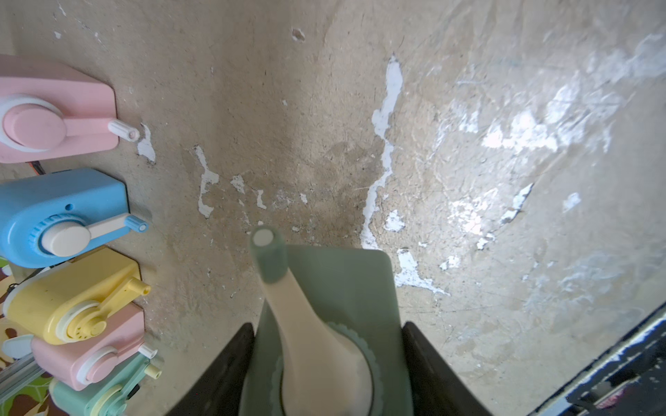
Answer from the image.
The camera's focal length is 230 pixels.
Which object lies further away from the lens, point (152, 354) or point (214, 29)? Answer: point (152, 354)
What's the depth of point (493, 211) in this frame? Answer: 5.6 in
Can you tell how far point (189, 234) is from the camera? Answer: 9.2 in
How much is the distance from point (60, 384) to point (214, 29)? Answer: 16.4 in
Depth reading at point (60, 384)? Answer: 11.0 in
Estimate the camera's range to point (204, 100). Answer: 7.0 in
